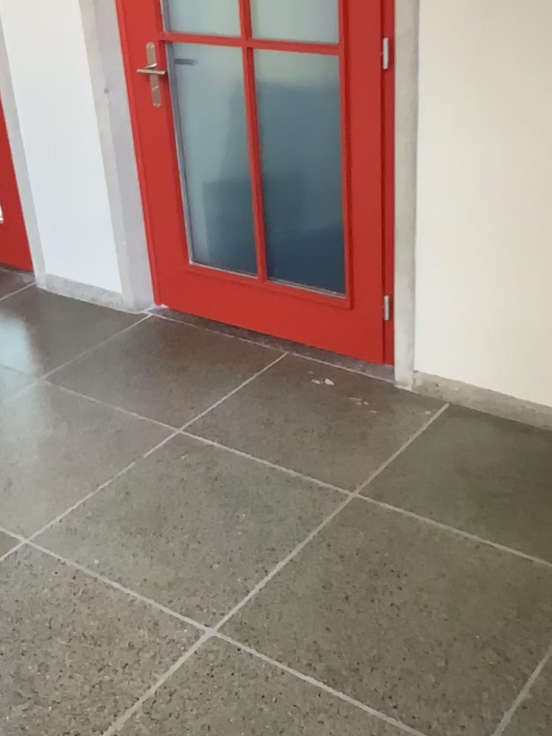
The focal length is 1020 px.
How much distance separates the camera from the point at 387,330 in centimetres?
359

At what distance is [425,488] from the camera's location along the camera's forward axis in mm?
3041

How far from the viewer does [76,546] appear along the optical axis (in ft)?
9.51

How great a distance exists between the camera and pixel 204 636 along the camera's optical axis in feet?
8.37

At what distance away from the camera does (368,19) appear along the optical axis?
3124mm

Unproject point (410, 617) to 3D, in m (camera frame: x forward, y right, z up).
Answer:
(2.57, 0.34, -0.63)

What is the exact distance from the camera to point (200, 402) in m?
3.56

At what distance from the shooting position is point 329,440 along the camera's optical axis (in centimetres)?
330

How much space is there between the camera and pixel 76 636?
2575mm

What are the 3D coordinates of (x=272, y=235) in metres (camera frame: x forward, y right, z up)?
(3.81, -0.01, 0.50)

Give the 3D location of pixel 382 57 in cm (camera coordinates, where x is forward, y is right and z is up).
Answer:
(317, 33, 96)

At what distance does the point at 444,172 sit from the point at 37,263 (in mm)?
2089

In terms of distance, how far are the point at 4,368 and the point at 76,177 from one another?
2.77ft

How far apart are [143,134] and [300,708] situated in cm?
233

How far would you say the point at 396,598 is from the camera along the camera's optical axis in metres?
2.63
